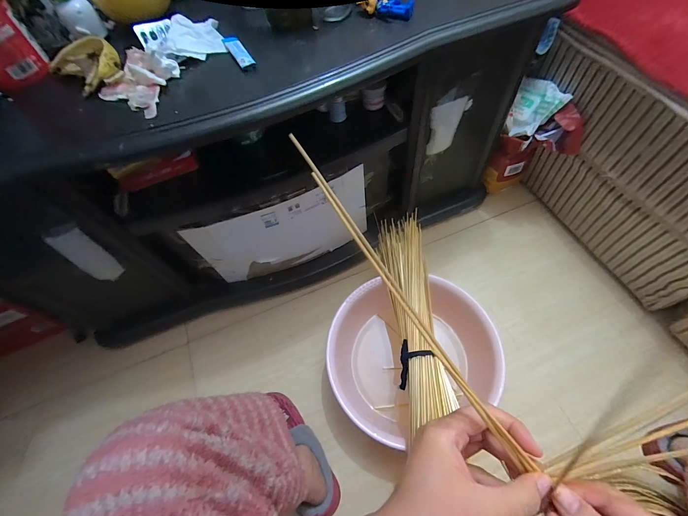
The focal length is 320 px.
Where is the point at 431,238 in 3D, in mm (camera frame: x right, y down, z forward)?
(254, -58, 915)

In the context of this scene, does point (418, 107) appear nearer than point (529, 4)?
No

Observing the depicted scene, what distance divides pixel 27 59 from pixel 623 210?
1161 mm

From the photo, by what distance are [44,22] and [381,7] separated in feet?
1.816

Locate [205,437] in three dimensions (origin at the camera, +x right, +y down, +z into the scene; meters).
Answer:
(-0.145, 0.187, 0.330)

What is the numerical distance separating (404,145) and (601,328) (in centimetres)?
65.0

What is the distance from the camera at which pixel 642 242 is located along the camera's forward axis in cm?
70.7

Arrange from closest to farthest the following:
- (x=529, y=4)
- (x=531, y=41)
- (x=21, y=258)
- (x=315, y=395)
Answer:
(x=529, y=4)
(x=531, y=41)
(x=315, y=395)
(x=21, y=258)

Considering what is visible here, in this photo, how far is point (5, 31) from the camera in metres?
0.457

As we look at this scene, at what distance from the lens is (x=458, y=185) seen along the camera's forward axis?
0.888 meters

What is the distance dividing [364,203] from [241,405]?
51.4 centimetres

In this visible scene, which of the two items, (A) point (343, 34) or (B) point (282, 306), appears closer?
(A) point (343, 34)

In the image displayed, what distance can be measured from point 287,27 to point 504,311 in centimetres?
78.7

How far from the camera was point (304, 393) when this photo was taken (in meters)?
0.763

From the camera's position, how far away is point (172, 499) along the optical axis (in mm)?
283

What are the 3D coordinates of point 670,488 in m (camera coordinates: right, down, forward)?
(0.631, 0.445, 0.613)

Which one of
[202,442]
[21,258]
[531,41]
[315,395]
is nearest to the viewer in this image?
[202,442]

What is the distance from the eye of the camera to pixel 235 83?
0.463 m

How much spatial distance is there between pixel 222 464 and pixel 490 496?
0.260 m

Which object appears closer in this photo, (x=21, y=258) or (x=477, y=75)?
(x=477, y=75)

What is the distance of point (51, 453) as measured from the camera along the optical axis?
770mm

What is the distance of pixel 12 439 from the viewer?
84.0cm

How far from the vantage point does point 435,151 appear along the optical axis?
28.71 inches
